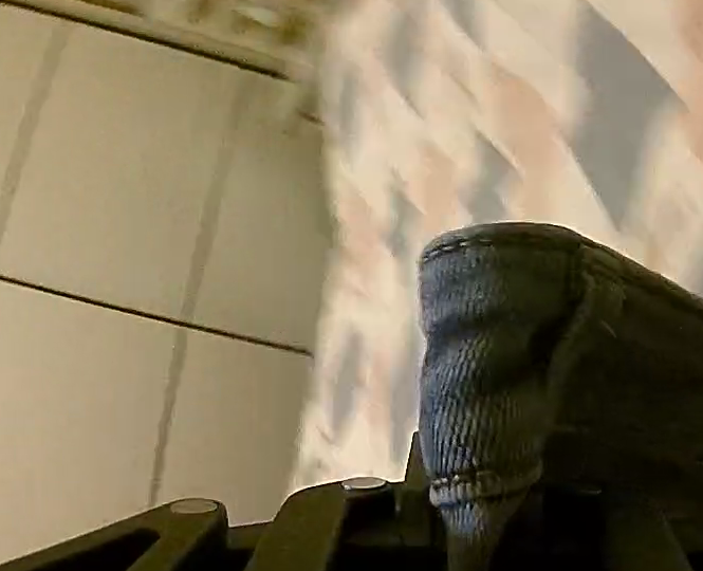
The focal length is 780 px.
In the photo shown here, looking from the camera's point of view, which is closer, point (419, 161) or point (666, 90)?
point (666, 90)

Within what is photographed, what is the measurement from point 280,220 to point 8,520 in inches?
47.81

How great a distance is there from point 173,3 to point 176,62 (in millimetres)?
214

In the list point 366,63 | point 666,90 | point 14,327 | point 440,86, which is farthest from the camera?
point 14,327

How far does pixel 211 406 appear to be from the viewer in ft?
7.515

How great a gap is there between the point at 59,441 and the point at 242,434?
544 millimetres

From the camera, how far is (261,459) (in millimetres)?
2307

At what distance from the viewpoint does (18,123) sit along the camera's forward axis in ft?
7.239

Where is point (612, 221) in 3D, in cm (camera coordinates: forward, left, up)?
(62.1, -21.3, 5.2)

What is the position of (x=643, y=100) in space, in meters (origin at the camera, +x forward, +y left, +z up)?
(0.608, -0.238, 0.153)

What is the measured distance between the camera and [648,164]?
0.587 m

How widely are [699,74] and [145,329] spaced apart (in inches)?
76.80

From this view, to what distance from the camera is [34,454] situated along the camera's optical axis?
2091 mm

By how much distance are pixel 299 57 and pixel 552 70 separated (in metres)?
1.613

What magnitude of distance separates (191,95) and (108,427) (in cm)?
102.9

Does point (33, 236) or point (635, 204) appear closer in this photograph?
point (635, 204)

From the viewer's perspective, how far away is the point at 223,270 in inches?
92.77

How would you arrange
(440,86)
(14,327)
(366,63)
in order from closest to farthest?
(440,86) → (366,63) → (14,327)

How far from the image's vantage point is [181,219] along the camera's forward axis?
2334mm

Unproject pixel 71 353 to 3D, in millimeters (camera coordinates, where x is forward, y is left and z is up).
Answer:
(2179, 812, -195)

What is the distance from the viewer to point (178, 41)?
240.2 cm

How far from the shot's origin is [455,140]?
974 millimetres

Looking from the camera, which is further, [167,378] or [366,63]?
[167,378]
